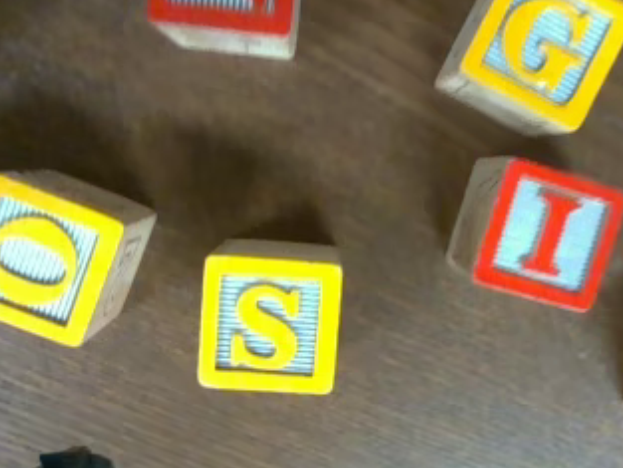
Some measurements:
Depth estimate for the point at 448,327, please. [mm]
182 millimetres
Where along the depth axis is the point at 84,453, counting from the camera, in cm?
9.1 centimetres
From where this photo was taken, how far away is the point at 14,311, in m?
0.149 metres
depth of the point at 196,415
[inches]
7.3 inches
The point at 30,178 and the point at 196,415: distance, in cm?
7.7 centimetres
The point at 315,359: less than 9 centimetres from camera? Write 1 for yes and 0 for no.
0
